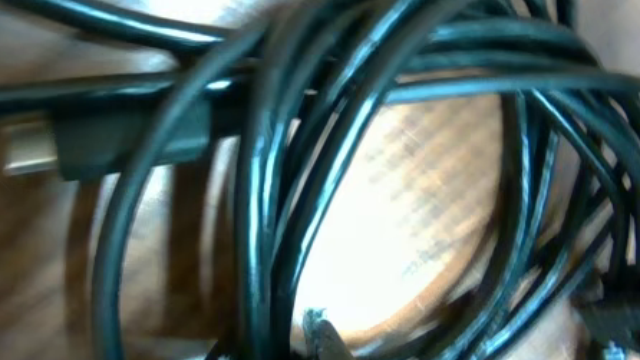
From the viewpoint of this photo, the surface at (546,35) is 112 millimetres away.
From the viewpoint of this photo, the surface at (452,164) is 123 millimetres away.
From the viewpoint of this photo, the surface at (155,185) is 83 millimetres away.
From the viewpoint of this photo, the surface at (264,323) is 81 millimetres away.
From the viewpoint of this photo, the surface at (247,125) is 77 millimetres away.
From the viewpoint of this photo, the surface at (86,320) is 81 millimetres away.
